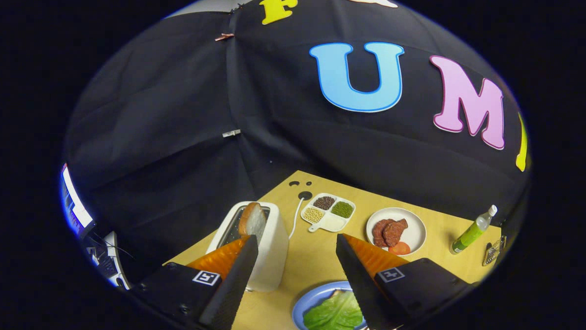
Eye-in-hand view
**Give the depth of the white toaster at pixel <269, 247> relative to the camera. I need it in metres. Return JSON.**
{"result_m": 0.258}

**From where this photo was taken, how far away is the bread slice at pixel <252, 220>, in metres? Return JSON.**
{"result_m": 0.267}

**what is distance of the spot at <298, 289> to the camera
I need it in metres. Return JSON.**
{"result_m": 0.268}

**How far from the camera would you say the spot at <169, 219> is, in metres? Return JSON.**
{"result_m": 0.589}

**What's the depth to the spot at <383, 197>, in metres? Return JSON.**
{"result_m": 0.540}

